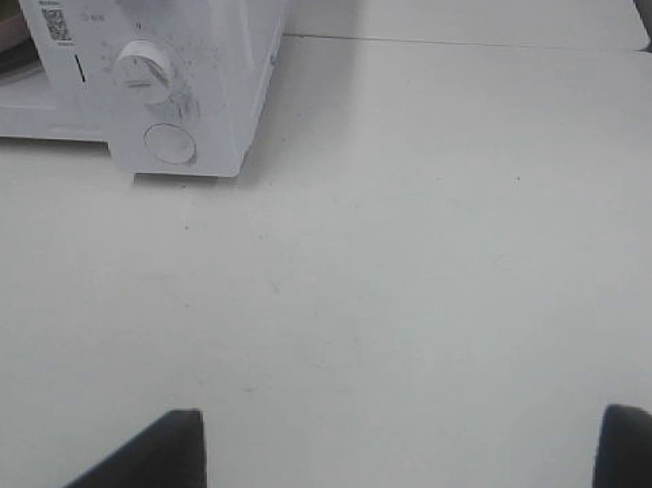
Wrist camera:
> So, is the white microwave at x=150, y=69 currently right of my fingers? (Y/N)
N.
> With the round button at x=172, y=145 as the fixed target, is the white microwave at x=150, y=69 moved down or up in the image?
Down.
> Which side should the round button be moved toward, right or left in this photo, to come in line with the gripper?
Right.
